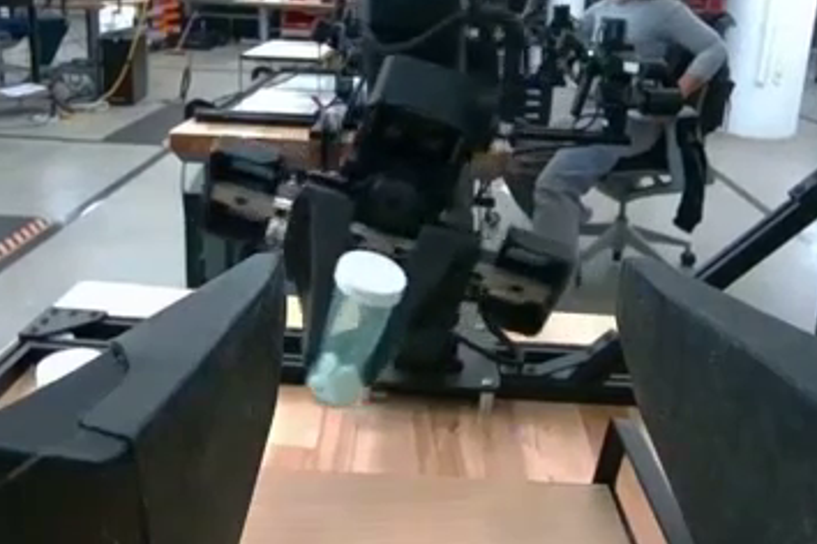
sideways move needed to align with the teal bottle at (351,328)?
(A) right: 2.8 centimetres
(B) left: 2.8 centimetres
(B)
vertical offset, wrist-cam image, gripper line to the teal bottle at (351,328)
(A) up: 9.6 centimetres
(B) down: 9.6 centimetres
(B)
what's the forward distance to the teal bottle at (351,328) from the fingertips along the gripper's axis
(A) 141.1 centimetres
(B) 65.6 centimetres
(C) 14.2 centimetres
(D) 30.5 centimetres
(C)
